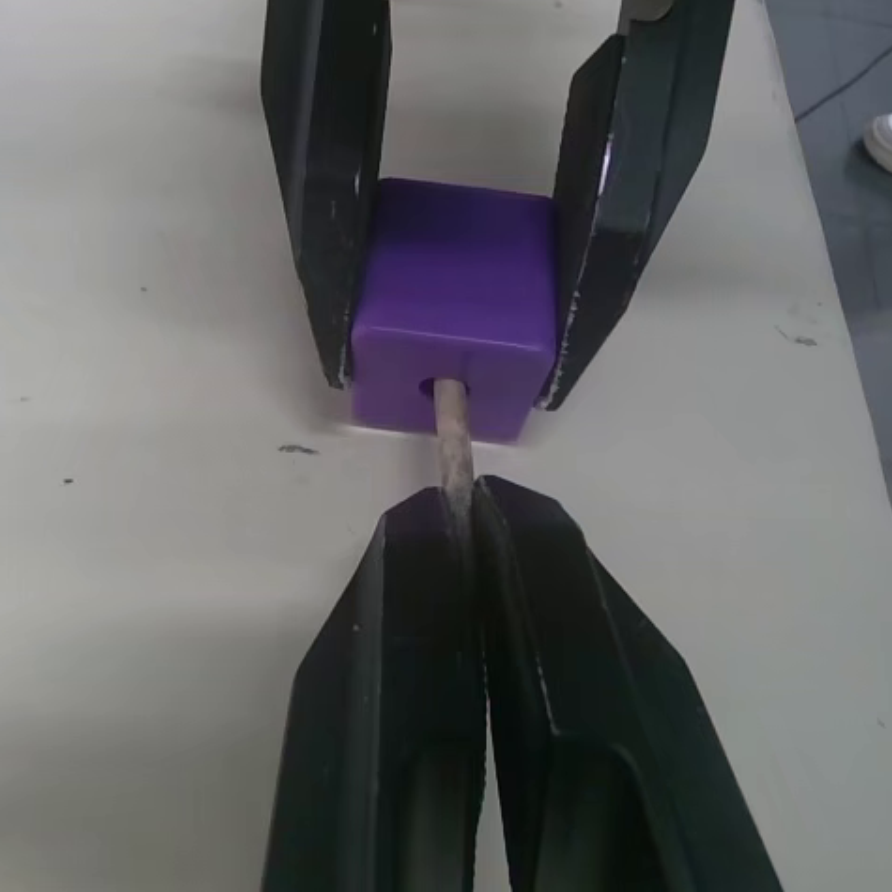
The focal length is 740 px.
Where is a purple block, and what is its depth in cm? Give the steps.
Pixel: (457, 305)
Endpoints: (361, 300), (555, 322)
Apparent size = √((555 - 361)² + (322 - 300)²) = 195 px
Actual size ≈ 2.6 cm
Depth = focal length · actual size / apparent size = 740 · 2.6 / 195 = 9.9 cm
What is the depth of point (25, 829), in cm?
9.3
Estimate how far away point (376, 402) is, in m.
0.114
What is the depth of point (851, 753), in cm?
10.6
